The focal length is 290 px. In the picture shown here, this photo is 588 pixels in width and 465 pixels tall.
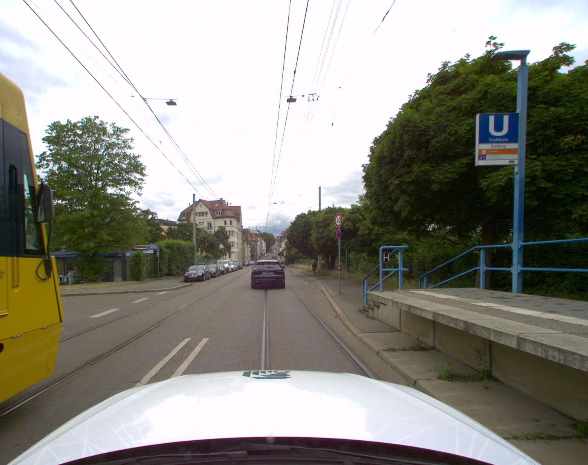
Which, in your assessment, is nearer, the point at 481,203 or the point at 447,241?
the point at 481,203

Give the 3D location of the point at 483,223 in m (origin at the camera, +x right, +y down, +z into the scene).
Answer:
(5.47, -0.21, 9.31)

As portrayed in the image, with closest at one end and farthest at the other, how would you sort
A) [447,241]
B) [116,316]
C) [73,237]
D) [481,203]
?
[116,316] → [481,203] → [73,237] → [447,241]

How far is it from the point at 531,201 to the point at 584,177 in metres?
1.66

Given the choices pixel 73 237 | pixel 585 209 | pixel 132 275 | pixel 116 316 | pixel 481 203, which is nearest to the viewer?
pixel 585 209

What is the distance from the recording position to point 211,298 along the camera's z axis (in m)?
12.1

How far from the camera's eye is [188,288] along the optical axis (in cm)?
1699

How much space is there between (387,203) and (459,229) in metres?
3.12

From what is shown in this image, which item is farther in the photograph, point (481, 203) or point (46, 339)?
point (481, 203)

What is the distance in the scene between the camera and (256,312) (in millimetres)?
9000

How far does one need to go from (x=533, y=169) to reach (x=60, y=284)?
29.4ft

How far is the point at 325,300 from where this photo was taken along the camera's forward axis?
11831 millimetres

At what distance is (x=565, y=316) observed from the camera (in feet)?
11.2

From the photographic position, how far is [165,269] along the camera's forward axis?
25.7m

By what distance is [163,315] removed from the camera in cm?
836

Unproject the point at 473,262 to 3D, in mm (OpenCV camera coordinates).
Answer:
(6460, 1139, 11410)

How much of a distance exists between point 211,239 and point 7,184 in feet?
186

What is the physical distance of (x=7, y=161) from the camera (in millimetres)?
2445

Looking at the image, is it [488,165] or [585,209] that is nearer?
[488,165]

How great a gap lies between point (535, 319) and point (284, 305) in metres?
7.72

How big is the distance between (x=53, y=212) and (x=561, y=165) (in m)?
9.19

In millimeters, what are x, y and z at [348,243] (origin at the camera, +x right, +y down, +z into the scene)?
(3219, 756, 18503)

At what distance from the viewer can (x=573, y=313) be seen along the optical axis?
3489 millimetres
